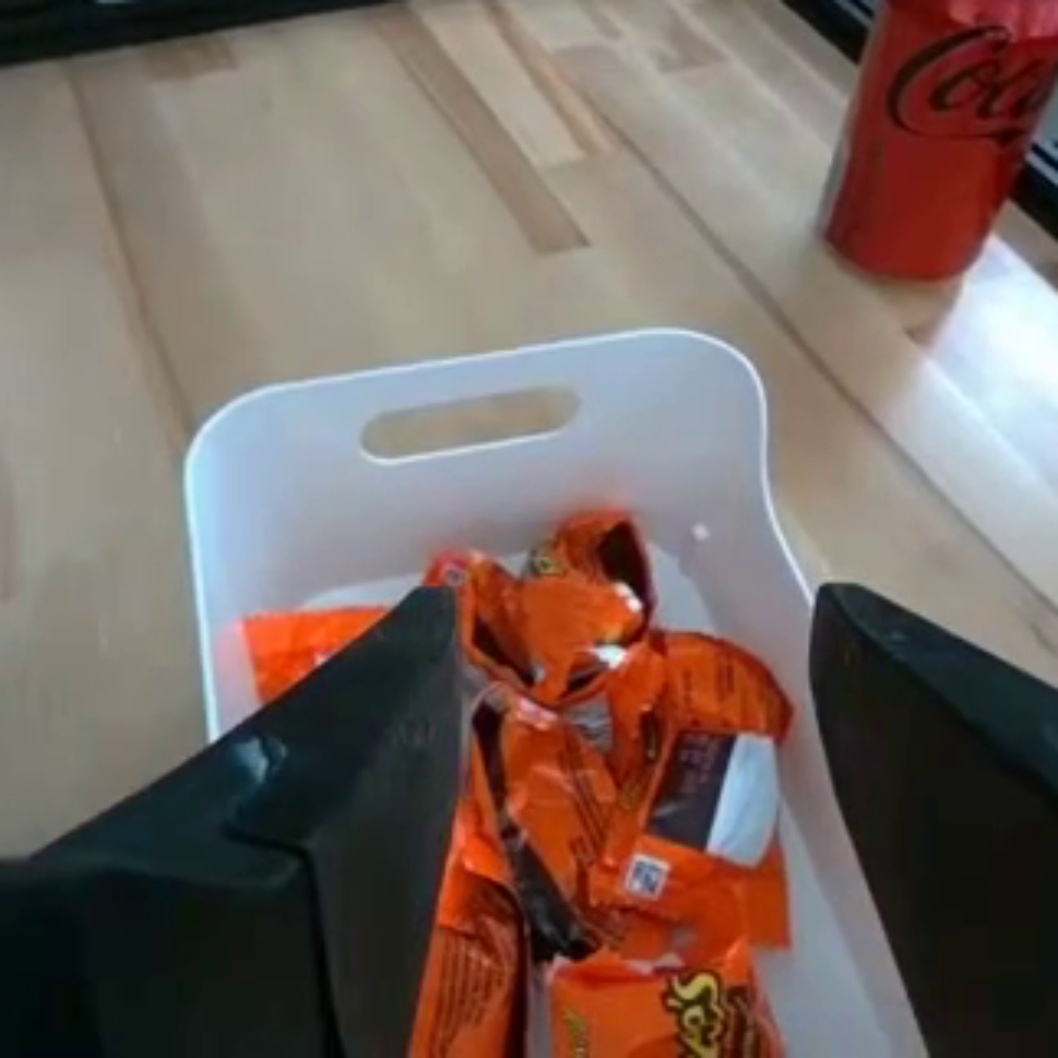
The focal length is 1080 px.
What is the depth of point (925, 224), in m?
0.388
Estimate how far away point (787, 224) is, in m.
0.435
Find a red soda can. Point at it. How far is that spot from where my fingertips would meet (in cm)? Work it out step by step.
Where the fingertips would meet: at (668, 645), depth ≈ 10.9 cm
Red soda can: at (981, 14), depth ≈ 33.2 cm
Forward = object depth - fingertip depth = 33.2 - 10.9 = 22.3 cm
Right of the fingertips ≈ 11.9 cm
Down from the fingertips ≈ -15.8 cm
Distance = sqrt(forward^2 + right^2 + down^2) = sqrt(22.3^2 + 11.9^2 + (-15.8)^2) = 29.8 cm
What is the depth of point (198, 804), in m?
0.063
